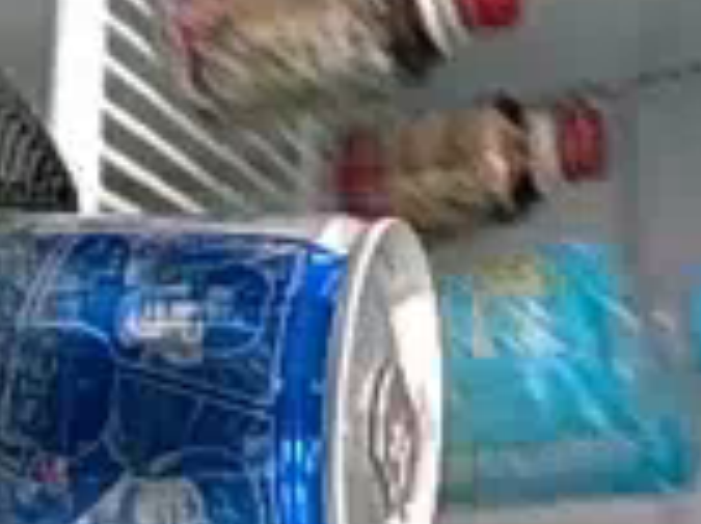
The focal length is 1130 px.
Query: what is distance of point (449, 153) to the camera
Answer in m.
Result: Point (449, 153) sits about 0.538m away.
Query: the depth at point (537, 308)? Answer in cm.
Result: 35.1cm.
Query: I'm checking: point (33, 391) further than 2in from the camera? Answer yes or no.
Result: yes
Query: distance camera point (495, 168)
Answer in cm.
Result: The depth is 53.1cm.
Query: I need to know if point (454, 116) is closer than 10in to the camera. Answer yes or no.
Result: no
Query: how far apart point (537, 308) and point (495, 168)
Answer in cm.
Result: Around 19.0cm, point to point.
